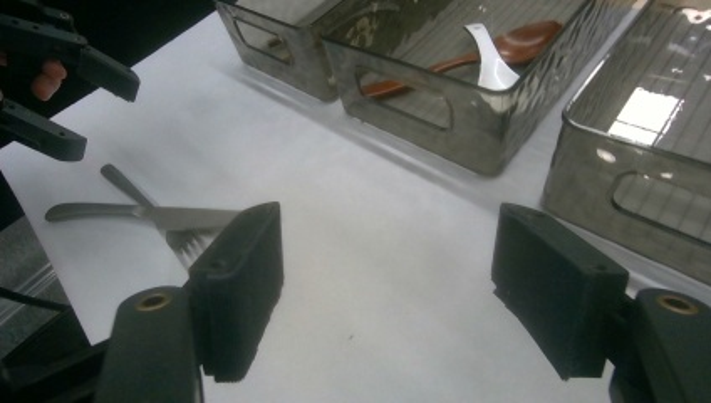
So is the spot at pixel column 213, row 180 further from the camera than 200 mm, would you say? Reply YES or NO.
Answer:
YES
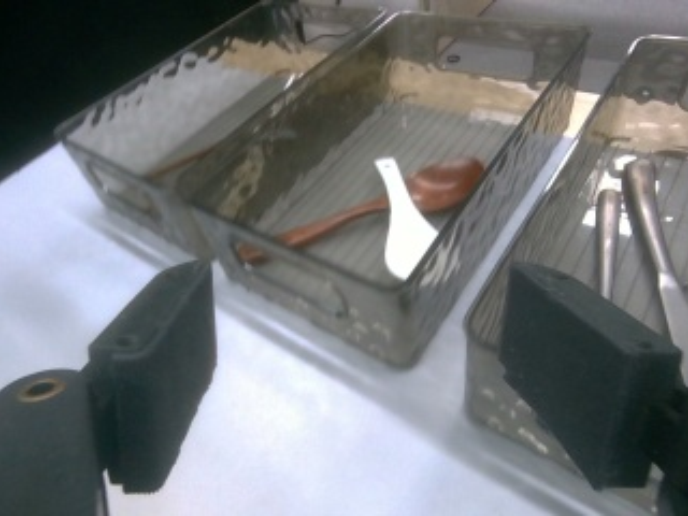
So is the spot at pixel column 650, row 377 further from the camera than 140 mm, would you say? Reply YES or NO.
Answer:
NO
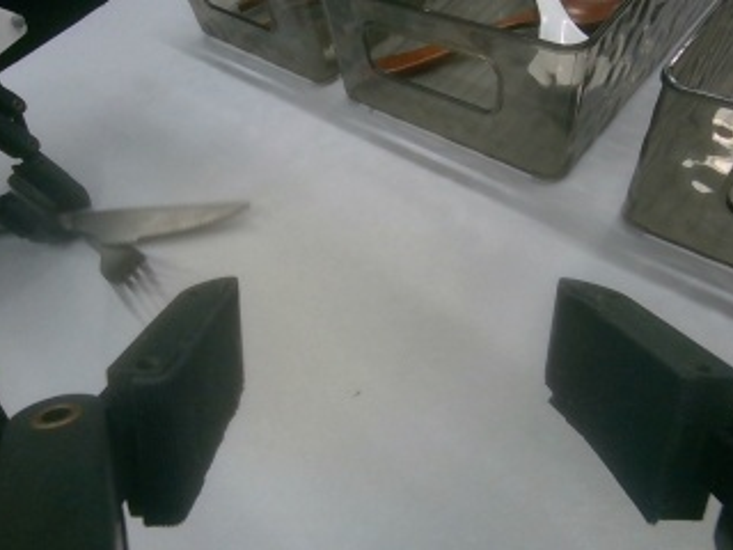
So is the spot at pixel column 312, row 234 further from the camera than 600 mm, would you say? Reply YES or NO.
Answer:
NO
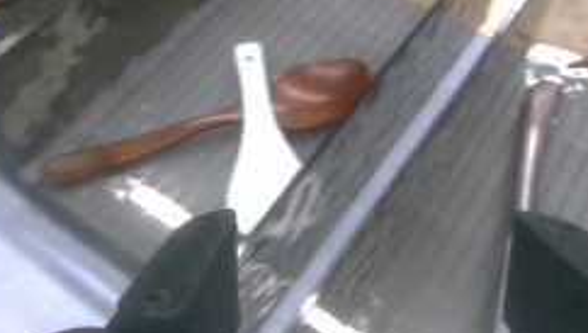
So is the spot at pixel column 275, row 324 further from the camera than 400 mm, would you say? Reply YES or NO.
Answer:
NO
